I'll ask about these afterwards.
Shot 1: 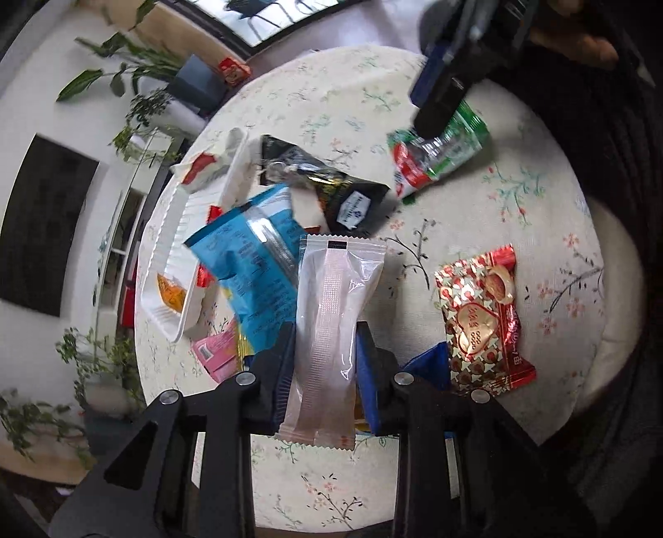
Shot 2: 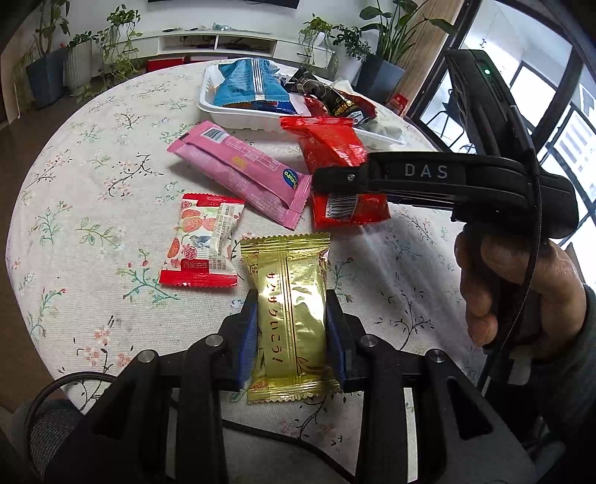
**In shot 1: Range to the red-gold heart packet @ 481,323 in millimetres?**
approximately 112 millimeters

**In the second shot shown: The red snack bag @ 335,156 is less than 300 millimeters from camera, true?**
yes

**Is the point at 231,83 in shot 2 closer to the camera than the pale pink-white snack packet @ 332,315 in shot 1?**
no

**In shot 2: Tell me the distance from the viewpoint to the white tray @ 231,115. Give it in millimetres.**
approximately 198 millimeters

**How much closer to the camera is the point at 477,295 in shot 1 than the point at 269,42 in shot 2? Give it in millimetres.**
1451 millimeters

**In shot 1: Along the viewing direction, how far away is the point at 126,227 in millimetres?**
approximately 1778 millimeters

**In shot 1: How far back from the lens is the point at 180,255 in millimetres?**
approximately 345 millimeters

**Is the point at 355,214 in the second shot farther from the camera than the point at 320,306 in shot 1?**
yes

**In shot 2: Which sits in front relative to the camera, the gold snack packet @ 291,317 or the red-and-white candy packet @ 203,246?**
the gold snack packet

